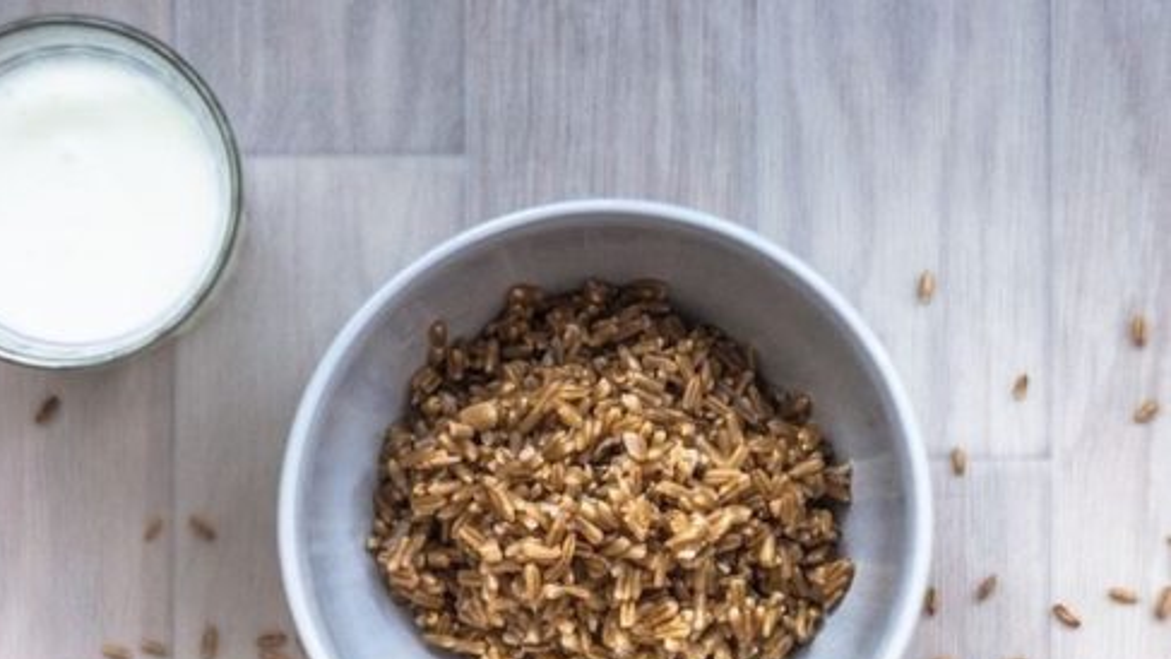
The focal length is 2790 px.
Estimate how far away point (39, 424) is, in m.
0.641
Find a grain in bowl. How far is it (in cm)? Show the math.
Pixel: (609, 513)
Edges: (412, 388), (811, 638)
Apparent size = sqrt((811 - 412)**2 + (638 - 388)**2) = 471 px
True size ~ 10.0 cm
Distance from the camera = focal length * true size / apparent size = 2790 * 10.0 / 471 = 59.2 cm
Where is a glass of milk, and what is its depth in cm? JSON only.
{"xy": [66, 193], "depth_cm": 59.6}
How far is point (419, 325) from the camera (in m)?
0.609
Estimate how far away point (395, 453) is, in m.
0.609
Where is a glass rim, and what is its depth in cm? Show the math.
Pixel: (229, 164)
Edges: (8, 22), (131, 357)
Apparent size = sqrt((131 - 8)**2 + (357 - 22)**2) = 357 px
True size ~ 7.6 cm
Distance from the camera = focal length * true size / apparent size = 2790 * 7.6 / 357 = 59.4 cm
